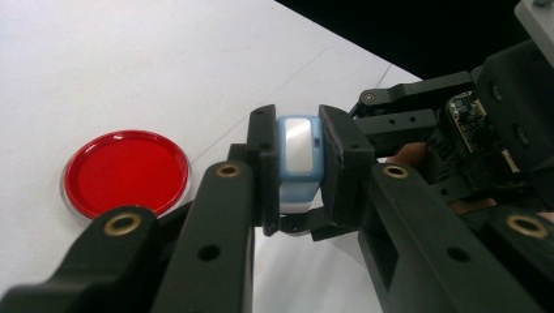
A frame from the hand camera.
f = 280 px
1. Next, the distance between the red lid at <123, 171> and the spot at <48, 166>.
They're about 5.2 centimetres apart.
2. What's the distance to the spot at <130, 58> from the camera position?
About 28.3 centimetres from the camera.
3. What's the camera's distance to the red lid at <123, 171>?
19.3 centimetres from the camera.
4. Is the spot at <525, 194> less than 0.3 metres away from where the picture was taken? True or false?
True
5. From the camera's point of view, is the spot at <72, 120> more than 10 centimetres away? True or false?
True
